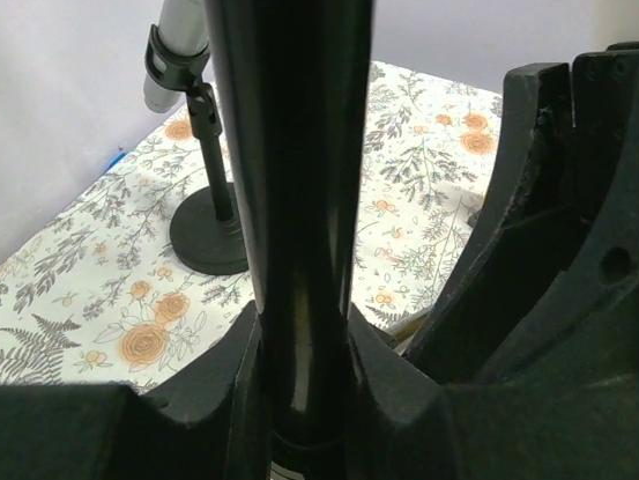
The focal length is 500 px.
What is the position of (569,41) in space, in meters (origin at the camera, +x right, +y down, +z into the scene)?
(0.322, -0.256, 0.640)

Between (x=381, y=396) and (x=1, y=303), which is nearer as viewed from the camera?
(x=381, y=396)

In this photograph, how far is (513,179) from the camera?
150 millimetres

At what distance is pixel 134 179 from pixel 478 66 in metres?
0.50

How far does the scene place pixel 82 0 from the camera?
1.540 ft

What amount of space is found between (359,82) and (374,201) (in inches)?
18.58

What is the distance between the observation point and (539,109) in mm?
142

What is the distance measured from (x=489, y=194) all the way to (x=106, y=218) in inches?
17.75

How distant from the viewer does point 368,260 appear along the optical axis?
480mm

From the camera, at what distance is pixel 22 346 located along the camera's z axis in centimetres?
42.0

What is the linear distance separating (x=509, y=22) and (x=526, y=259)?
612 millimetres

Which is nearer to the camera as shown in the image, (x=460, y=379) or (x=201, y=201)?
(x=460, y=379)

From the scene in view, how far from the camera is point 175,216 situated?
1.629 ft

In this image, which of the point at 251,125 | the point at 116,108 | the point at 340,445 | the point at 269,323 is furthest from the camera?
the point at 116,108

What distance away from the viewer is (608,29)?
5.41 inches

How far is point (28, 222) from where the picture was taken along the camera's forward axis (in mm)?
499

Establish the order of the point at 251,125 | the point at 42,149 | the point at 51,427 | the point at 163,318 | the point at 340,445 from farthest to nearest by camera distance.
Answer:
the point at 42,149 > the point at 163,318 > the point at 340,445 > the point at 251,125 > the point at 51,427

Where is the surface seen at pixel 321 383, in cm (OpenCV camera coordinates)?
(0.0, 3.0, 10.3)

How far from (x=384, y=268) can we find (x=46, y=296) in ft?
1.03

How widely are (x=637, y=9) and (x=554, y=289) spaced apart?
7.6 cm

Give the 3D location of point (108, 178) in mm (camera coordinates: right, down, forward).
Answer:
(-237, -69, 553)

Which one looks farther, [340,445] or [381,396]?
[340,445]

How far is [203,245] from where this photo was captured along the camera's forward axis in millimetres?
472
